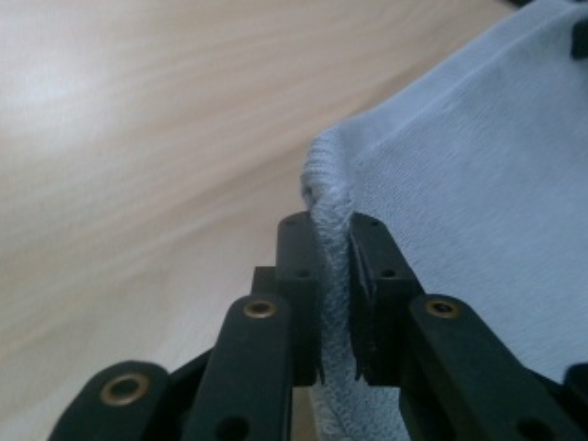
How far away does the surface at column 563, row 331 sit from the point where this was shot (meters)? around 0.192 m
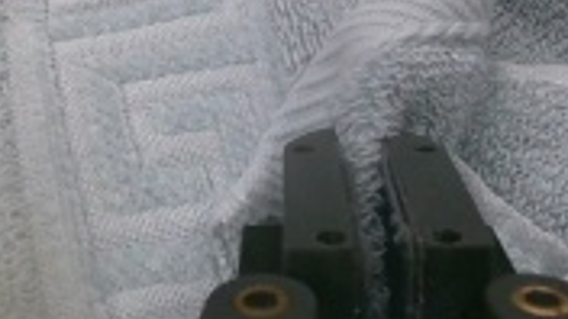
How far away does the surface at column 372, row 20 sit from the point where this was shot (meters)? around 0.119 m
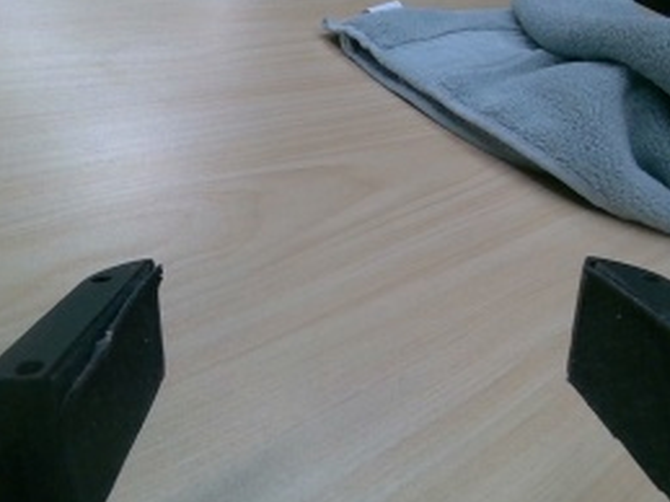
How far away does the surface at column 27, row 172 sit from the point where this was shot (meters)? around 0.201 m
